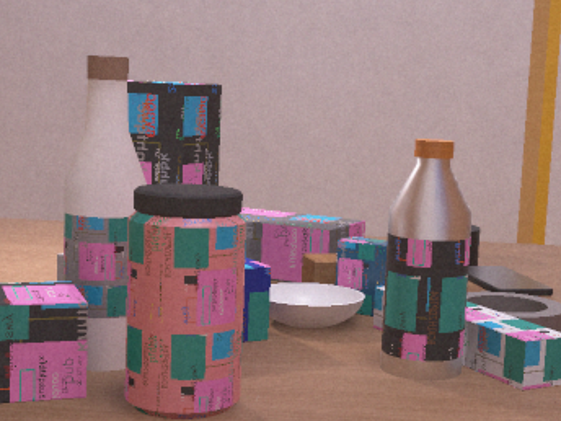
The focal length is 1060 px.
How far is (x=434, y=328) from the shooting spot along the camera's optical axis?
31.15 inches

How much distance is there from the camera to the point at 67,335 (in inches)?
28.27

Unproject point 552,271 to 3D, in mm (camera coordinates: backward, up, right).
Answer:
(-1296, -76, 337)

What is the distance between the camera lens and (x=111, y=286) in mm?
787

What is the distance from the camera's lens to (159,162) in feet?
3.52

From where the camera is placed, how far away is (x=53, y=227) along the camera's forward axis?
4.906ft

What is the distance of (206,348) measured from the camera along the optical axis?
0.68 meters

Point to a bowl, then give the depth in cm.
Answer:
(312, 296), 101.5 cm

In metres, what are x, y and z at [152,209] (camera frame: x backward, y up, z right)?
(-0.675, 0.000, -0.081)

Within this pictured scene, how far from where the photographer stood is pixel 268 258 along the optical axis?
1.17 meters

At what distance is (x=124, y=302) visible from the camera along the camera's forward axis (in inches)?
31.27
